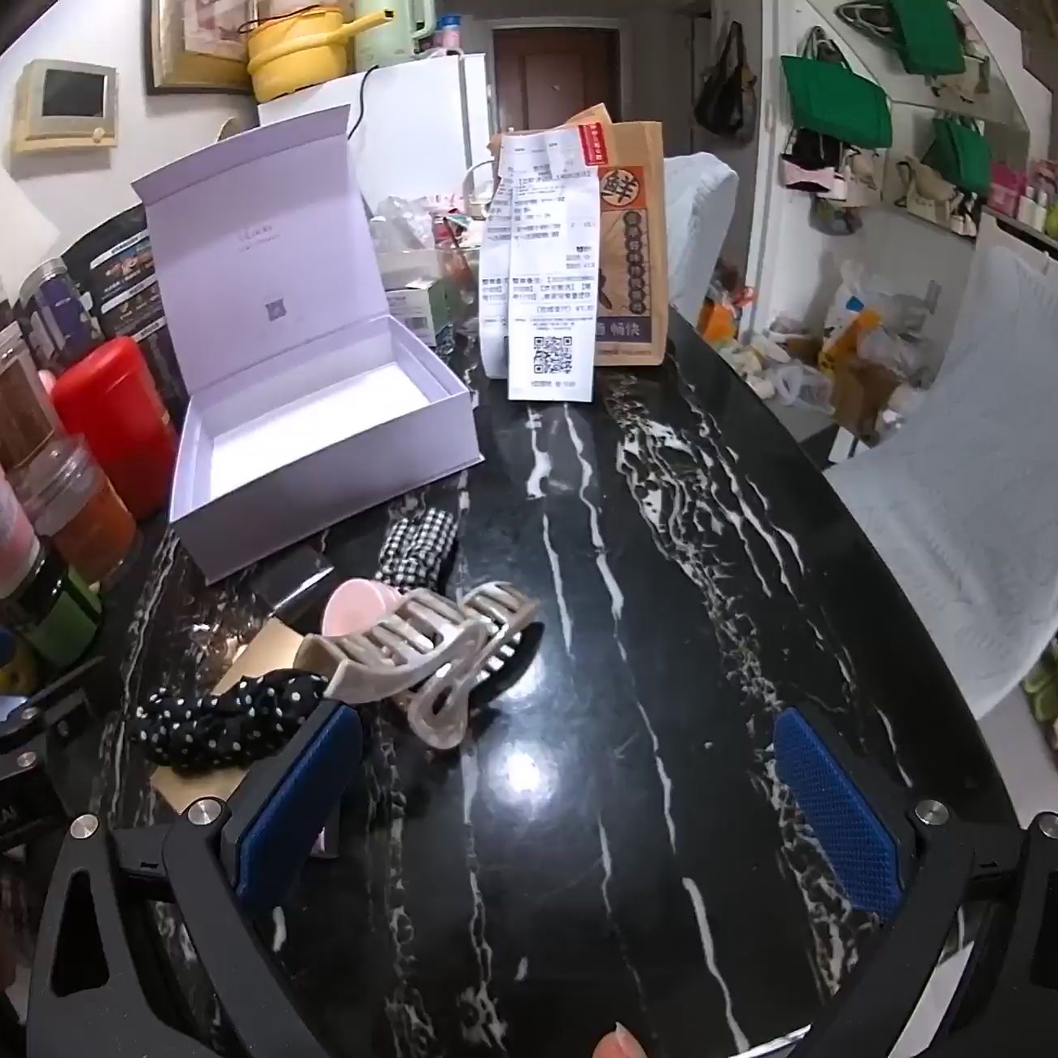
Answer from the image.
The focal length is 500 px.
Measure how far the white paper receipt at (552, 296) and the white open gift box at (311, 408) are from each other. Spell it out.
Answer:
ten inches
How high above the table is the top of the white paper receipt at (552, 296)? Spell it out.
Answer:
eight inches
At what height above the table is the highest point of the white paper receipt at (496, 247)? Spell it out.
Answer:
seven inches
